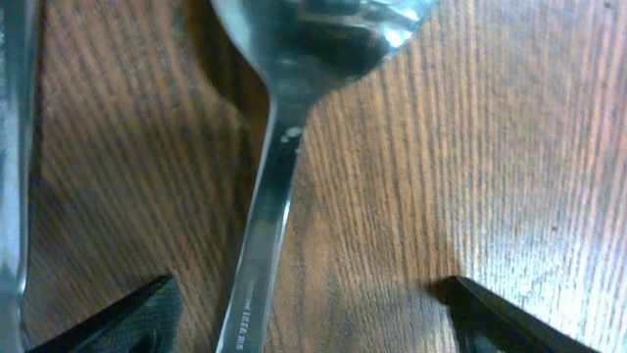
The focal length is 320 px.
Prompt: Hauling the spoon at pixel 312,43 over to the utensil at pixel 18,43, which side of the spoon at pixel 312,43 is the leading side, left or right?
Response: left

Prompt: Is the claim 'the shiny metal handle at pixel 245,325 is nearer the camera than the spoon at pixel 312,43' true?
Response: no

Prompt: Of the shiny metal handle at pixel 245,325 and the spoon at pixel 312,43, is the spoon at pixel 312,43 the one that isn't nearer the camera?
Response: no

Prompt: Hand placement for shoving the utensil at pixel 18,43 toward the gripper: right or left side of it, from the camera's view?
Response: left

Prompt: If objects in the photo were listed from top to bottom, which of the utensil at pixel 18,43 or the shiny metal handle at pixel 245,325 would come later?
Response: the shiny metal handle

